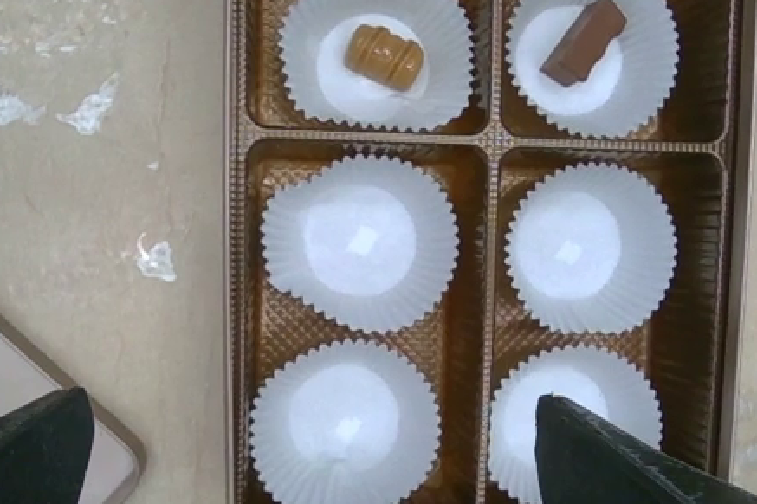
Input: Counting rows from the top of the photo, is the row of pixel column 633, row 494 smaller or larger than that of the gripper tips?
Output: larger
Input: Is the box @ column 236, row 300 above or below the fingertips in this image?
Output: above
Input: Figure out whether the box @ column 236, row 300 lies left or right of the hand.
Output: left
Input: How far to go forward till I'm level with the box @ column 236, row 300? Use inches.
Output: 4.0 inches
